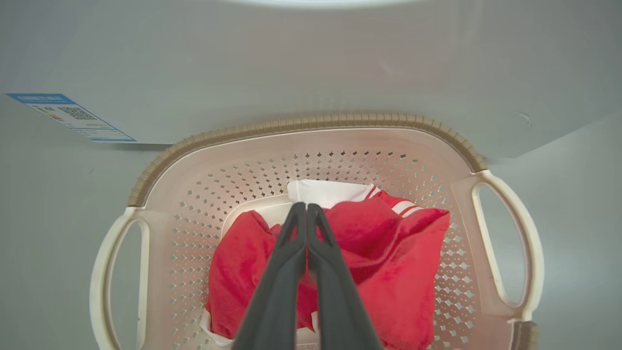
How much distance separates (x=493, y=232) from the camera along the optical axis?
371 millimetres

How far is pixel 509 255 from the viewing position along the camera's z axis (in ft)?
1.20

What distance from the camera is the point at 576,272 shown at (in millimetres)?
385

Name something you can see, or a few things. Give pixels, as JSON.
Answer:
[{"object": "basket", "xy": [311, 121]}]

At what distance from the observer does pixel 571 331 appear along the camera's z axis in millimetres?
363

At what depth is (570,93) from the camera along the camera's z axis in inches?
7.43

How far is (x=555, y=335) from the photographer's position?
356mm
